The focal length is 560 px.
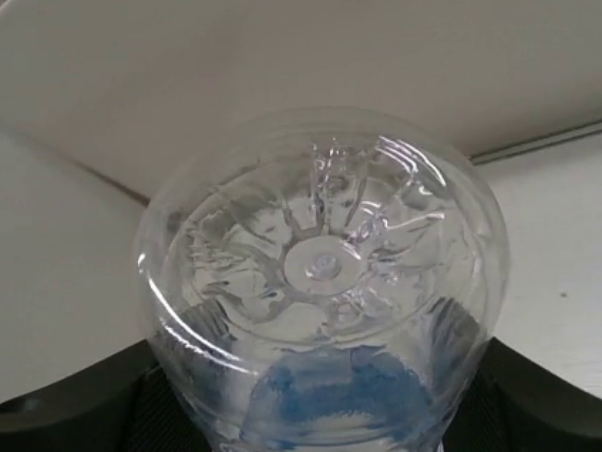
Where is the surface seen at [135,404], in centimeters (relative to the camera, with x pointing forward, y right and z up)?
(8.5, -2.4, -2.7)

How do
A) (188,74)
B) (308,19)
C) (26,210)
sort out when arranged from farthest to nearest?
(26,210)
(188,74)
(308,19)

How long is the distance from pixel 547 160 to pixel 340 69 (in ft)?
0.988

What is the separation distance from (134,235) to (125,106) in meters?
0.313

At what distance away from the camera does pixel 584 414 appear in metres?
0.068

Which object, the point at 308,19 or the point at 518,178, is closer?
the point at 308,19

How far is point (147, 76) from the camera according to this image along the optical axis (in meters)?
0.778

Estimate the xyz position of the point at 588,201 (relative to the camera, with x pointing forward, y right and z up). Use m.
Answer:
(0.659, 0.356, 0.030)

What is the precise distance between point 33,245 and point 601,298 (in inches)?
33.17

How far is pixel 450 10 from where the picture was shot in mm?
594

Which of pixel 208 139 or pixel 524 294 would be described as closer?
pixel 524 294

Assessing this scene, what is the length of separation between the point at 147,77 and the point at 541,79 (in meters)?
0.514

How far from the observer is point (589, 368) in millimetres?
574

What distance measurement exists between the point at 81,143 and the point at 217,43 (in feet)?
1.229

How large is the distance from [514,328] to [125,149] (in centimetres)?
66.9

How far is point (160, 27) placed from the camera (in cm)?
69.3

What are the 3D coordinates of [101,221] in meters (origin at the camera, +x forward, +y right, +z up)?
(1.037, -0.355, 0.007)

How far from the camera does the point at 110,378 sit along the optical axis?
9.1 centimetres

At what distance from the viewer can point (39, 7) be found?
2.292ft

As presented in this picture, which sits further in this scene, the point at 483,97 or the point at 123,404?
the point at 483,97

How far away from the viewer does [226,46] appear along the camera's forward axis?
2.302 feet

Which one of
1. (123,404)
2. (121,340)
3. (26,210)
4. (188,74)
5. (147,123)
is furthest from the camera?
(121,340)

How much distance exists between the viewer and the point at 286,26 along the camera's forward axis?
0.656 metres
